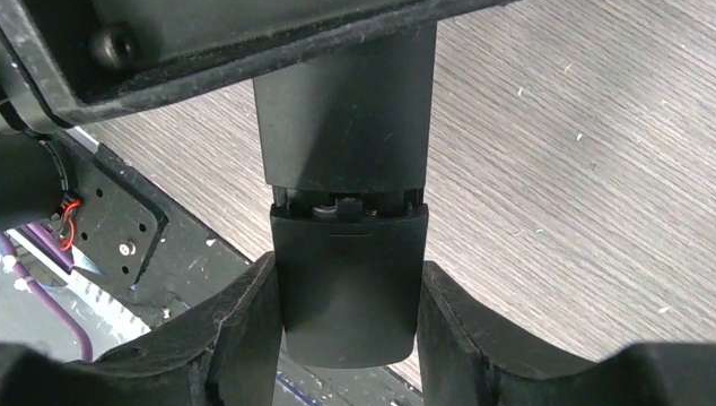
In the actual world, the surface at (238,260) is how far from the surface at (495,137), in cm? 17.8 cm.
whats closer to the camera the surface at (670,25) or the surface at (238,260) The surface at (670,25).
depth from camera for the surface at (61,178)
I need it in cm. 33.1 cm.
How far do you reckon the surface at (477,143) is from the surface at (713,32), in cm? 10.6 cm.
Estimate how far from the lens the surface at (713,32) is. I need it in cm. 20.1 cm.
